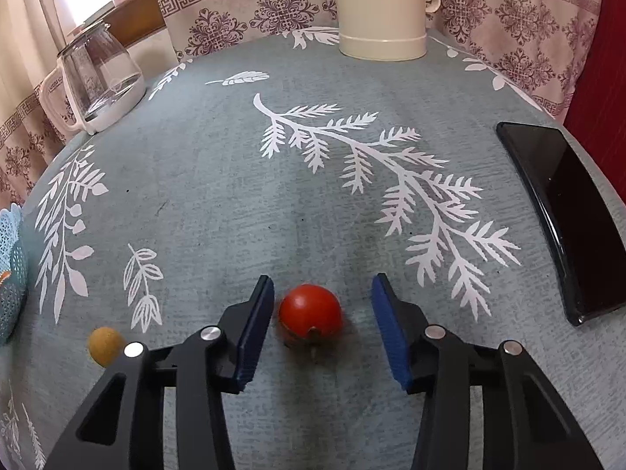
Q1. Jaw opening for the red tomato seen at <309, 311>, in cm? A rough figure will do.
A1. 3 cm

